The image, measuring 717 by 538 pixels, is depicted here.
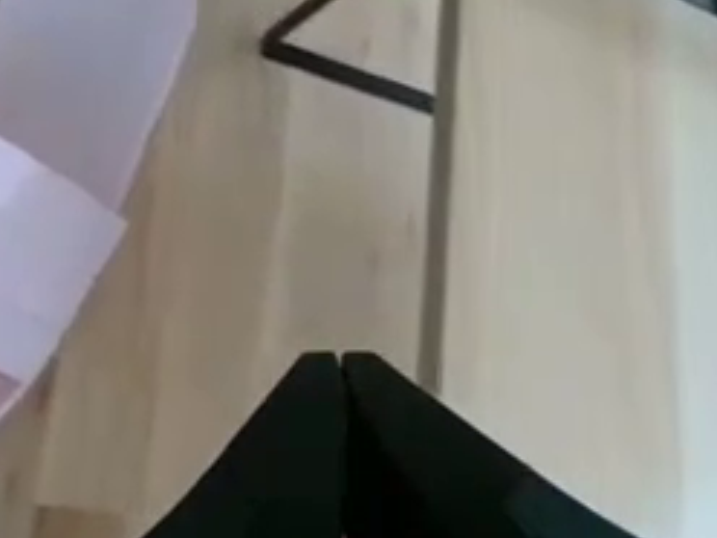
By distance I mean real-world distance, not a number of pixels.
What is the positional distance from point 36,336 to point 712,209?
0.263m

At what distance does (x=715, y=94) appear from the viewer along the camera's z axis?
0.400m

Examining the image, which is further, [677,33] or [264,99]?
[264,99]

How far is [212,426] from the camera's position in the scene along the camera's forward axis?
0.405m

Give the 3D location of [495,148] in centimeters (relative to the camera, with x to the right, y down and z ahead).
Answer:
(4.6, -4.1, 32.4)

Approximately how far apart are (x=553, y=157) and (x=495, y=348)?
0.076 metres

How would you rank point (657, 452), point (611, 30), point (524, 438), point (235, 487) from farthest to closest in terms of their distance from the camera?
point (611, 30), point (657, 452), point (524, 438), point (235, 487)

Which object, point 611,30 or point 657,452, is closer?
point 657,452

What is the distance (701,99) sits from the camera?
0.394 meters

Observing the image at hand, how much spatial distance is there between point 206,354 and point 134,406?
0.041 m

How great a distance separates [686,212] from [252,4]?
0.226 m

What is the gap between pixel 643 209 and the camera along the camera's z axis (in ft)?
1.179

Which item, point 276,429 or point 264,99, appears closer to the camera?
point 276,429

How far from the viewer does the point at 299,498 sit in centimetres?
7.0

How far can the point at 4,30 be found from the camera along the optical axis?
0.355 meters

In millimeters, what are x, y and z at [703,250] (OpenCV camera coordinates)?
(131, -8, 374)

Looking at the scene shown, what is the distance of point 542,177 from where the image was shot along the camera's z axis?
0.333 m

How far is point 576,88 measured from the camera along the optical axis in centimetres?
35.2

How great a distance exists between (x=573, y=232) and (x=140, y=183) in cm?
18.7

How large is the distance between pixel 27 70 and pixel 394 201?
0.200 meters

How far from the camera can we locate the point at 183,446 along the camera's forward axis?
1.298ft

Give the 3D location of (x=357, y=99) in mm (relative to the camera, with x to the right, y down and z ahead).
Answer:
(-2, -88, 485)

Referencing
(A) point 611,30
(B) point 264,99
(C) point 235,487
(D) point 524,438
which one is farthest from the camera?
(B) point 264,99
